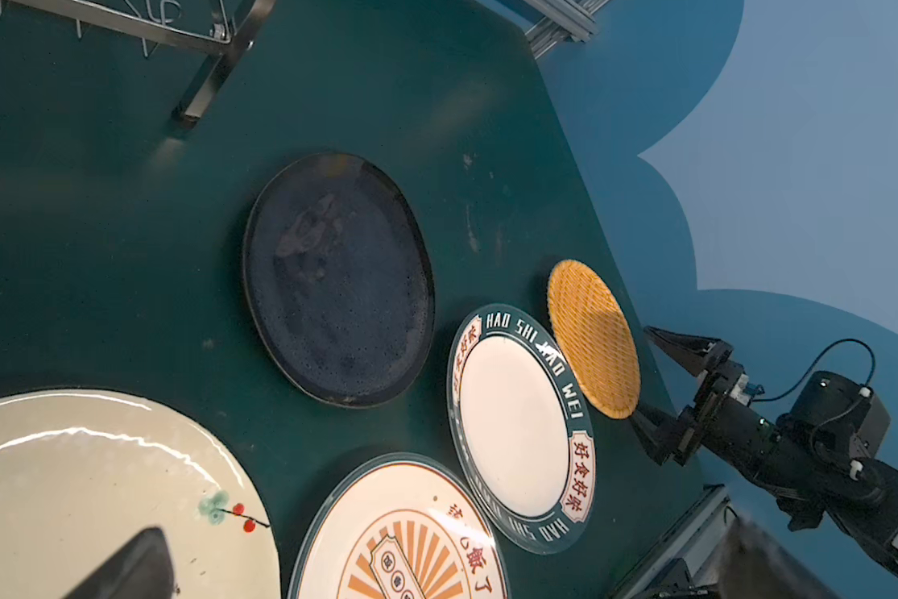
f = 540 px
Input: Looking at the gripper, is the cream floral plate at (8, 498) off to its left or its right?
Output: My answer: left.
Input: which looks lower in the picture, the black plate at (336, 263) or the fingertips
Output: In the picture, the fingertips appear lower than the black plate at (336, 263).
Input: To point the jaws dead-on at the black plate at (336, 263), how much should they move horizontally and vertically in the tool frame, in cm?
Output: Go 7.5 centimetres to the left and 10.8 centimetres down.
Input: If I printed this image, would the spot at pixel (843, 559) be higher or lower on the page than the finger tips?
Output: In the image, the spot at pixel (843, 559) appears lower than the finger tips.
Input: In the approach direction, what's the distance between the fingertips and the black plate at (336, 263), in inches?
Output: Approximately 11.2 inches.
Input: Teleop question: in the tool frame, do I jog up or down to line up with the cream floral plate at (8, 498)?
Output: Go down.
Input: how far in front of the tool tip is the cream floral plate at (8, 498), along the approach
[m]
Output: 0.095 metres.
